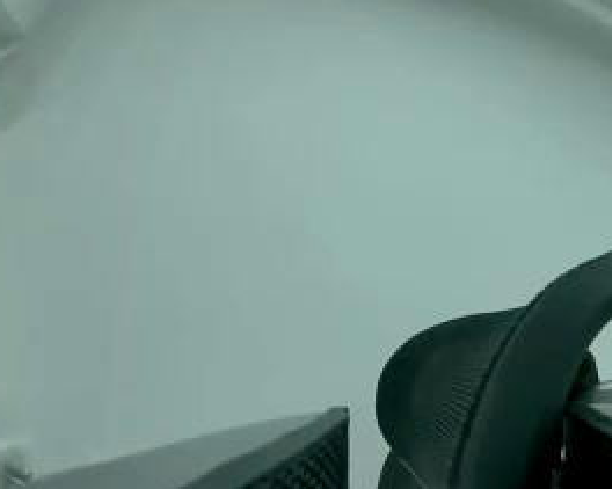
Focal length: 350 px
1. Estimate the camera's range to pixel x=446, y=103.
Depth: 1.238m.
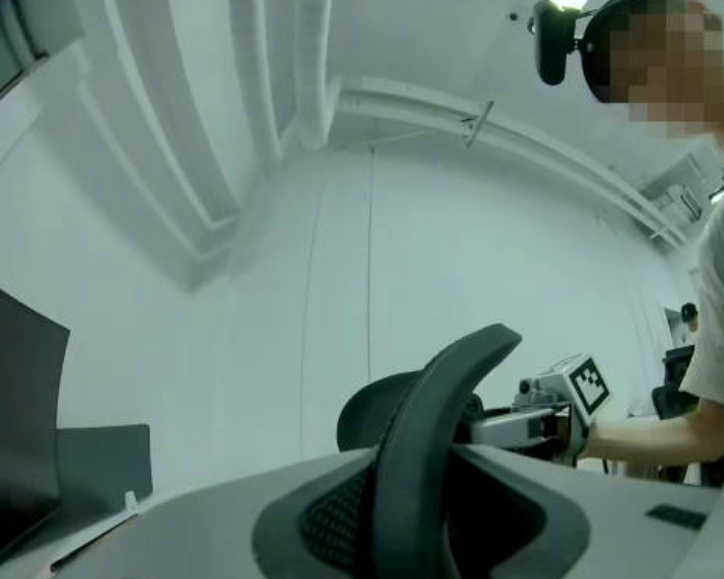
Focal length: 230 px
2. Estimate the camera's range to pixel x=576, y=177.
Depth: 1.442m.
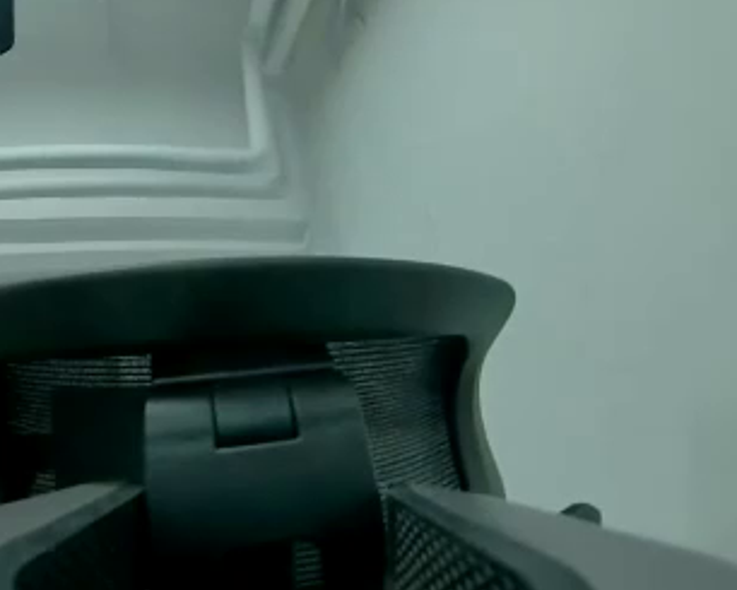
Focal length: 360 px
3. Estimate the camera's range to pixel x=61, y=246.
Depth: 1.273m.
